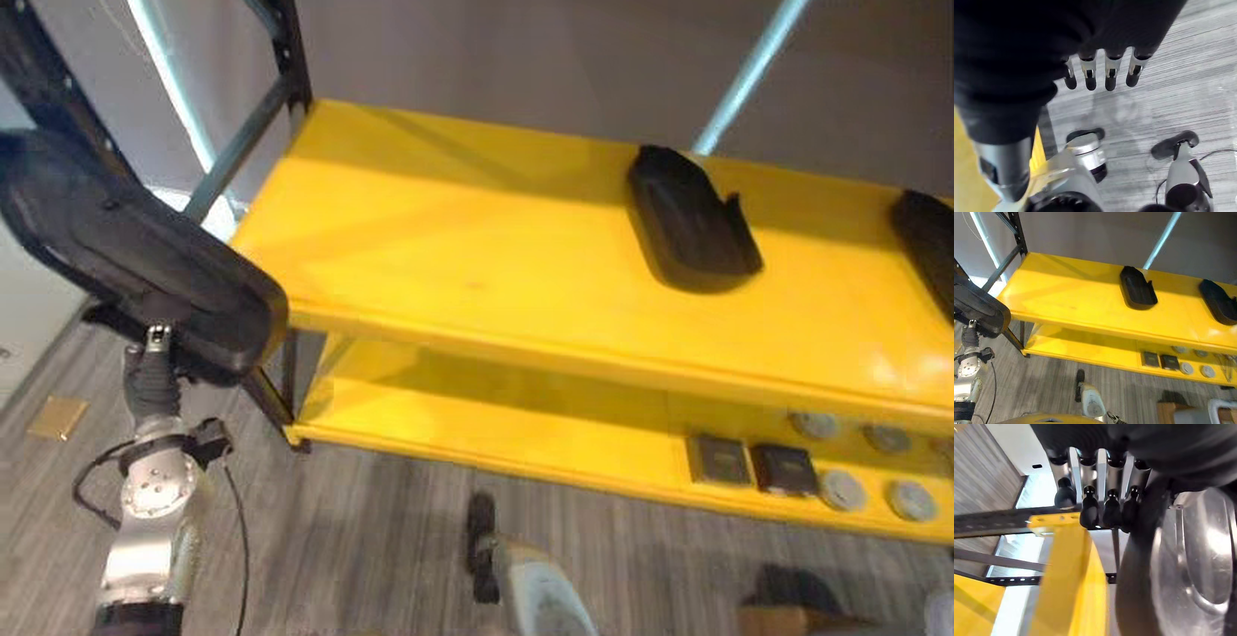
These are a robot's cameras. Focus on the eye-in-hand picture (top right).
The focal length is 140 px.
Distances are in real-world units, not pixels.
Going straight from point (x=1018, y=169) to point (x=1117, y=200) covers 76 centimetres.
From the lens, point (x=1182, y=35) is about 54 centimetres away.
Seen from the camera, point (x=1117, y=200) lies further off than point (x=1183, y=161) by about 27 centimetres.
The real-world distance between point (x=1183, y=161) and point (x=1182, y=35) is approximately 47 centimetres.
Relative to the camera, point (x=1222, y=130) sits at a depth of 55 centimetres.
